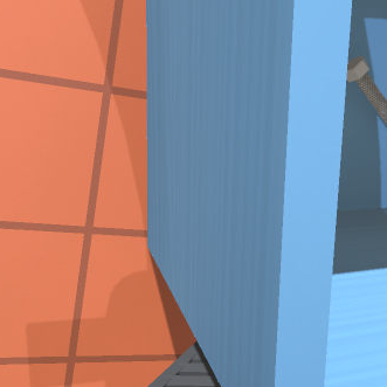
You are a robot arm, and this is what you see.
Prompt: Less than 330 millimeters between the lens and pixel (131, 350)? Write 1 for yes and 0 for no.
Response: 1

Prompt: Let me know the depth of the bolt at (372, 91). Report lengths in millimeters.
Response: Looks like 152 millimeters.

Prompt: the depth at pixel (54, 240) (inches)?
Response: The depth is 5.9 inches.

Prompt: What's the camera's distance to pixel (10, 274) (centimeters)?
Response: I'd say 14.8 centimeters.

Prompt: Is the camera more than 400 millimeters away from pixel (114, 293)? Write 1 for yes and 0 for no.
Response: 0

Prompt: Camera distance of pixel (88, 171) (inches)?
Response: Depth: 5.8 inches.

